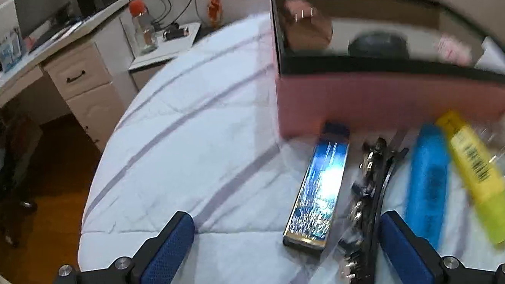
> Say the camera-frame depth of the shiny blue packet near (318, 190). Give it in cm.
Somewhere near 11.1 cm.
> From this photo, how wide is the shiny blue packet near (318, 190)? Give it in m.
Probably around 0.019 m.
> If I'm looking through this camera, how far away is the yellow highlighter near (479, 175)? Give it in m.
The camera is 0.107 m from the yellow highlighter near (479, 175).
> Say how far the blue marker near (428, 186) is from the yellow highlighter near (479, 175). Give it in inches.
Best guess: 1.8 in.
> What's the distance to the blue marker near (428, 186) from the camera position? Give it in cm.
10.6 cm or so.
